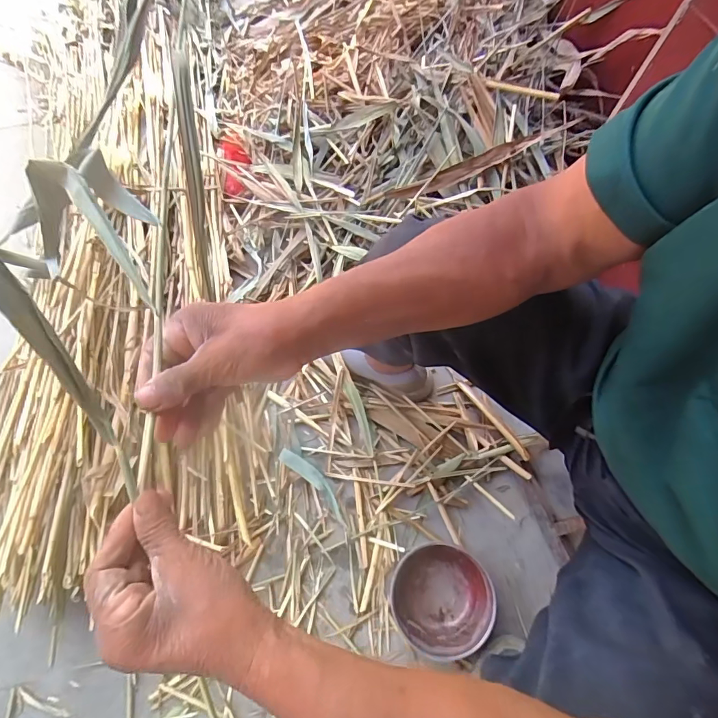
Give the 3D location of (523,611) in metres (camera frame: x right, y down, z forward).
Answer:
(0.276, 0.425, 0.729)

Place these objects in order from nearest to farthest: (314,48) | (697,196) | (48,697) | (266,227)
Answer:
(697,196)
(48,697)
(266,227)
(314,48)

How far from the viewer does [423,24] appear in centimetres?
98.9

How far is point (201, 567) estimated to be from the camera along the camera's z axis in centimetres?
26.6

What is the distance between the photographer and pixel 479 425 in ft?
2.654

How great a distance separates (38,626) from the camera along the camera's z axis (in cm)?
73.6

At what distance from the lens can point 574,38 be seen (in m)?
0.827

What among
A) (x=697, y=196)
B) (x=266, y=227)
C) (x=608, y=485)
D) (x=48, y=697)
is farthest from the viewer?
(x=266, y=227)

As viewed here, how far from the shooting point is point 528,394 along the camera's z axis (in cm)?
50.5

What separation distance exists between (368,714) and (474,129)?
2.891 feet

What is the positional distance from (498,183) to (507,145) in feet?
0.226

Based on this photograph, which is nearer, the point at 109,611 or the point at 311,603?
the point at 109,611

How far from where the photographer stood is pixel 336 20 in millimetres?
1196

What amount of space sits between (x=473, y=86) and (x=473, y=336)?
67.0cm

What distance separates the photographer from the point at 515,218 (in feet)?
1.148

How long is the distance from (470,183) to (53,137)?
113.9 cm

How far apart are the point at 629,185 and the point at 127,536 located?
0.389 metres

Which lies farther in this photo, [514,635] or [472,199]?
[472,199]

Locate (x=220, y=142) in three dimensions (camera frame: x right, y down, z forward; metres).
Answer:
(-0.361, -0.565, 1.129)

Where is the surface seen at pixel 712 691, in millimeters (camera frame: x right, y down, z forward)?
(271, 255, 333)

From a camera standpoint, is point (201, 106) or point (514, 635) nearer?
point (514, 635)

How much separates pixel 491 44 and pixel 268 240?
0.616 m

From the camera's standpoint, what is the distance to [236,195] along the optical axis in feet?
3.503
